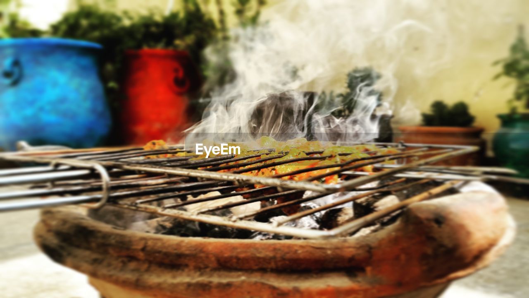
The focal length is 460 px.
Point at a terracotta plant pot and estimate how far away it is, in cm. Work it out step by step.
Pixel: (156, 94)
Opposite edges: (141, 144), (169, 50)
Size in pixels = sqrt((169 - 141)^2 + (144 - 50)^2) = 98 px
Actual size: about 36.2 cm
Depth = focal length * actual size / size in pixels = 460 * 36.2 / 98 = 169.9 cm
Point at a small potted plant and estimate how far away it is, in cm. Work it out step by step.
Pixel: (447, 131)
Opposite edges: (399, 126), (484, 141)
Size in pixels = sqrt((484 - 399)^2 + (141 - 126)^2) = 86 px
Actual size: about 30.9 cm
Depth = focal length * actual size / size in pixels = 460 * 30.9 / 86 = 165.3 cm
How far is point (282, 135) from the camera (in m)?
0.76
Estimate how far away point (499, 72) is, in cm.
164.9
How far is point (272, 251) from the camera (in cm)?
49.7
